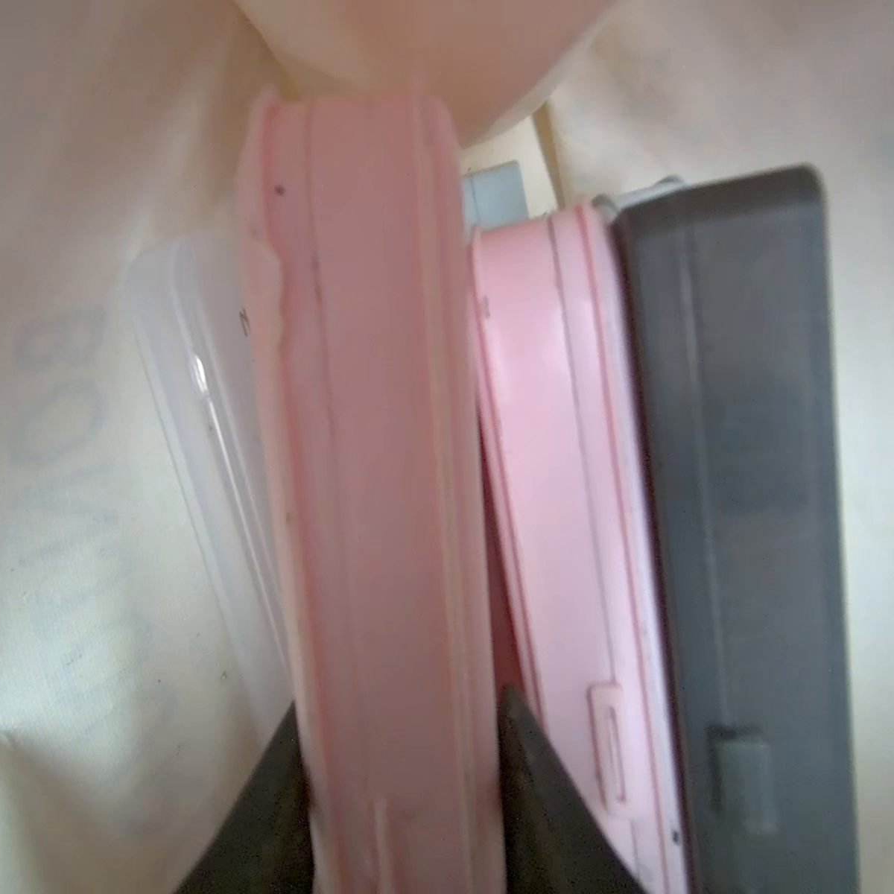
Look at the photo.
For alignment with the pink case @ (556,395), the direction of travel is right.
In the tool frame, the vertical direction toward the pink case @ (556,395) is up.
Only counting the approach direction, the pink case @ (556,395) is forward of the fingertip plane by 1.3 cm.
